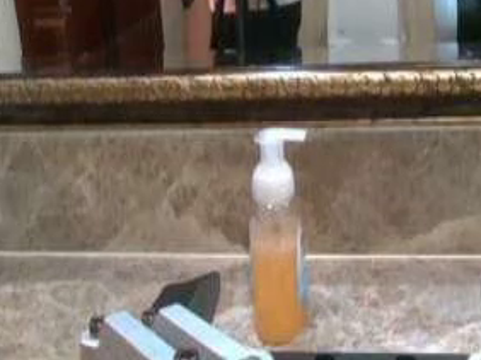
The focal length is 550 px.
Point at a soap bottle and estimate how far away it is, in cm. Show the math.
Position in the image: (277, 261)
Edges: (249, 237), (300, 236)
Apparent span = √((300 - 249)² + (237 - 236)²) = 51 px
Real span ≈ 4.8 cm
Distance from the camera = focal length · real span / apparent span = 550 · 4.8 / 51 = 51.8 cm
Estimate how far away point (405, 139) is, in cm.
60.4
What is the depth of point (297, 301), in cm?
52.3
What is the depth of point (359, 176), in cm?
61.6
